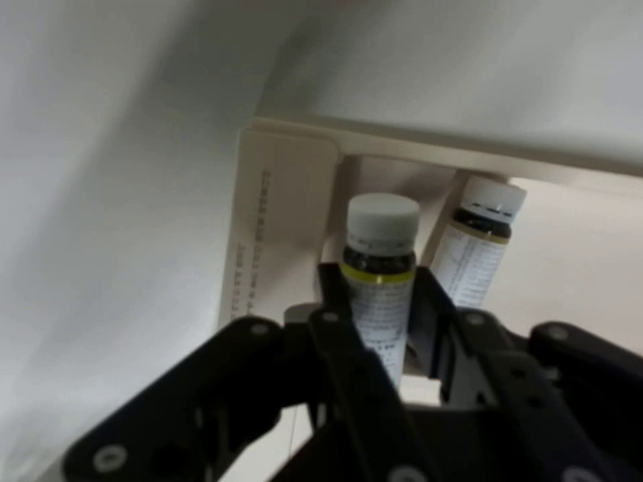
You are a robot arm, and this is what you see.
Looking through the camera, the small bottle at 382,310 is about 15 cm away.
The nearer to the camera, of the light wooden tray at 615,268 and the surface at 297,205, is the surface at 297,205.
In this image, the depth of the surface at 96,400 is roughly 22 cm.
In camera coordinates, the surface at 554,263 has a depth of 22 cm.
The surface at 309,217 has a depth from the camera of 17 cm.
